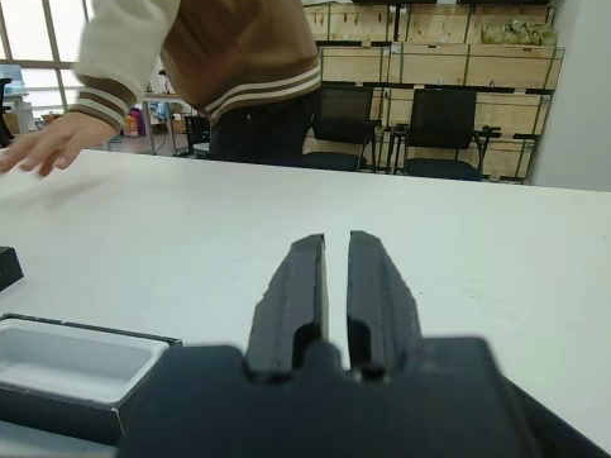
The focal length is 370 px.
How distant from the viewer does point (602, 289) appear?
0.28 m

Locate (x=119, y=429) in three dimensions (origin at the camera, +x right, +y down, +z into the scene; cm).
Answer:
(-7.5, 8.1, 15.3)

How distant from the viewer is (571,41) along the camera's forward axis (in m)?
2.29

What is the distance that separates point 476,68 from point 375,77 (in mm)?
728

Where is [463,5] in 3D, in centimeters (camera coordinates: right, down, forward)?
(109.5, -154.1, 262.4)

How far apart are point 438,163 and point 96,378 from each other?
257.4 cm

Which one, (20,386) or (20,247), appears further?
(20,247)

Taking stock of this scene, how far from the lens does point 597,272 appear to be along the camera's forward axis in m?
0.31

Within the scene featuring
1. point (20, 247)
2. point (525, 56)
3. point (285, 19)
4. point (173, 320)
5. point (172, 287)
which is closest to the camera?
point (173, 320)

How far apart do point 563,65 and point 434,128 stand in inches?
33.98

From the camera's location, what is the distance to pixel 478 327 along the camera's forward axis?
0.23 meters

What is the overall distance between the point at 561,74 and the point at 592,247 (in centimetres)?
261.9

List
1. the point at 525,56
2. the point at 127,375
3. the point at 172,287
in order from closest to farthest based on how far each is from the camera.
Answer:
the point at 127,375 → the point at 172,287 → the point at 525,56

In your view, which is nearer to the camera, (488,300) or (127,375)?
(127,375)

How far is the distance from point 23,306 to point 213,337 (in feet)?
0.46

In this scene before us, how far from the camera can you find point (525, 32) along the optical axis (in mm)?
2549

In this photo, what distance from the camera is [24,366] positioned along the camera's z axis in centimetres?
20.2

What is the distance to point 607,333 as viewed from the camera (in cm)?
22.7

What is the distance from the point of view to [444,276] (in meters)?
0.31

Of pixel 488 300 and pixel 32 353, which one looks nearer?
pixel 32 353

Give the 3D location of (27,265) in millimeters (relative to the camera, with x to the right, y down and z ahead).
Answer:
(-230, 31, 327)

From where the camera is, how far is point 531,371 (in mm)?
194

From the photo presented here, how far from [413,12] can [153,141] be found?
2.67m
